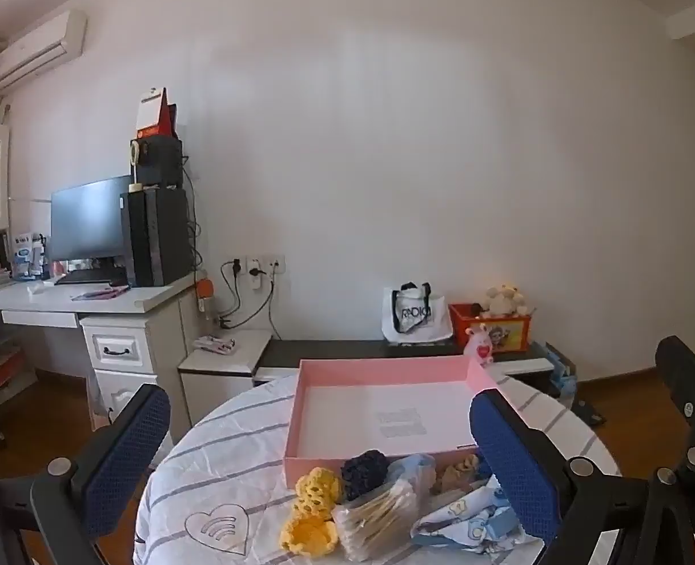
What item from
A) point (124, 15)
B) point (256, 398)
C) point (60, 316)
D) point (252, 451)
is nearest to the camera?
point (252, 451)

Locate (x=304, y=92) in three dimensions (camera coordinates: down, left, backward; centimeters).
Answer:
(-99.5, 21.2, -167.9)

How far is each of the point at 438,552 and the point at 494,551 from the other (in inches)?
1.89

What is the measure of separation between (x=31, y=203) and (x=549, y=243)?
3.402 m

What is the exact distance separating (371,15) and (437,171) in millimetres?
983

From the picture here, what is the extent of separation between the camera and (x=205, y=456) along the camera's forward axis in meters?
0.342

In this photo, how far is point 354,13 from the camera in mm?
1594

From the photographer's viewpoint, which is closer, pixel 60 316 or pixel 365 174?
pixel 60 316

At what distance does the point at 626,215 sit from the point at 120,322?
9.402 ft

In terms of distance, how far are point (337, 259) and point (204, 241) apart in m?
0.722

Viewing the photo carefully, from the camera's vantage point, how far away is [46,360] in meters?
1.916

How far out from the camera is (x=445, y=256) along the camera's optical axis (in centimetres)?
183.0

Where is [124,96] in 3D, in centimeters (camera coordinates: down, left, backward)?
(-114.5, 133.0, -164.0)

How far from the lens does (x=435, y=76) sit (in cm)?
166.8

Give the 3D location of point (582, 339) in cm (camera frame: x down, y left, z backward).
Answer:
(35.5, -151.9, -192.9)

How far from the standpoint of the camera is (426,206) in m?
1.790

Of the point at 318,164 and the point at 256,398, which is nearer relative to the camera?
the point at 256,398

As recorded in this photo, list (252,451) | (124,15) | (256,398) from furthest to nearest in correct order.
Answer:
1. (124,15)
2. (256,398)
3. (252,451)

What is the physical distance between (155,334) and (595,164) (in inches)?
99.16

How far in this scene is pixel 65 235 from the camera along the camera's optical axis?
1643 millimetres

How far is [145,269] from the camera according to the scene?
1.439 meters

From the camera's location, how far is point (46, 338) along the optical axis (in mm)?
1879

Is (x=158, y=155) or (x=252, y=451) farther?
(x=158, y=155)
